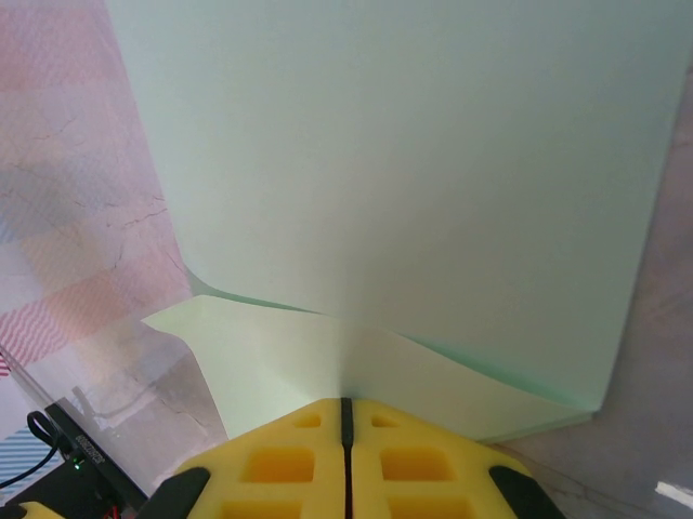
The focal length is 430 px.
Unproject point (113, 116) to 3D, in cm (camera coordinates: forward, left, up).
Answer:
(10.7, 5.8, 3.7)

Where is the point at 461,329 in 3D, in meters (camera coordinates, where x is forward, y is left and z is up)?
(0.067, -0.019, -0.011)

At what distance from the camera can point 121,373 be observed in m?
0.210

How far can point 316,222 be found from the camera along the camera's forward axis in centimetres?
7.7

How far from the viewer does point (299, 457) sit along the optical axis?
70 mm

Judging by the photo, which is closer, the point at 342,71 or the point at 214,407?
the point at 342,71

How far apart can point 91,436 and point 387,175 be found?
0.420 m

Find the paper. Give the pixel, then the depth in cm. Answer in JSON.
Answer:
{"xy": [412, 162], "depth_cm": 6.0}

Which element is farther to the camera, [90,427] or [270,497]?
[90,427]

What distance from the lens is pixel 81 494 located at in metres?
0.343

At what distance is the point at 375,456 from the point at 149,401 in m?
0.168

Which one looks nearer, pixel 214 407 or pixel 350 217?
pixel 350 217

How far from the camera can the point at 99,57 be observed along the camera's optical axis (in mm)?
100

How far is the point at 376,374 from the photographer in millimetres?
84

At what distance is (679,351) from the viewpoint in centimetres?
4.9

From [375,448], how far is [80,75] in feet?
0.375

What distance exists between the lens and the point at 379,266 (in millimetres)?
72

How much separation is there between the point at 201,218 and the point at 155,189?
0.019 metres
